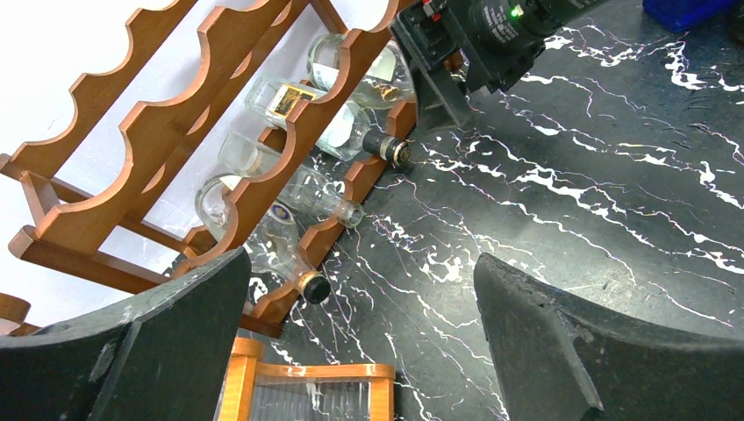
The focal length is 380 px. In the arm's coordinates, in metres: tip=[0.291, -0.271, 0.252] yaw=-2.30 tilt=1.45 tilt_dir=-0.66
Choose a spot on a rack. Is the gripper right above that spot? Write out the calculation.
Rack: pixel (58, 245)
Where the gripper would land: (487, 363)
Error right in the picture ≈ -0.228 m
Error up in the picture ≈ 0.054 m
Picture right, in the arm's axes = (cos(yaw), sin(yaw)) = (cos(-2.30), sin(-2.30)) = (-0.666, -0.746)
Picture up, in the arm's axes = (-sin(yaw), cos(yaw)) = (0.746, -0.666)
Move = error right × picture right + error up × picture up = -0.228 × (-0.666, -0.746) + 0.054 × (0.746, -0.666) = (0.192, 0.134) m
New position = tip + move = (0.291, -0.271) + (0.192, 0.134) = (0.483, -0.137) m
Distance to move = √(0.192² + 0.134²) = 0.234 m
Lined up (within 0.02 m)? 0.234 ≥ 0.02, so no
